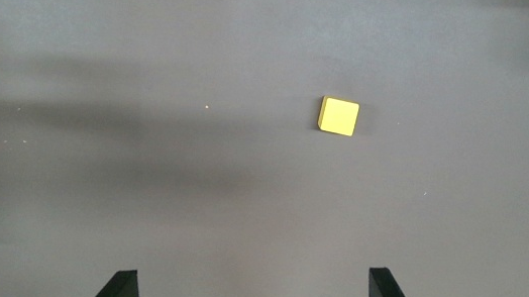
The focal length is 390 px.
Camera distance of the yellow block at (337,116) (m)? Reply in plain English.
The camera depth at the yellow block at (337,116) is 0.589 metres.
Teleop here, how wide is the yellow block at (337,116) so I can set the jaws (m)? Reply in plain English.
A grasp on the yellow block at (337,116) requires a jaw opening of about 0.055 metres.
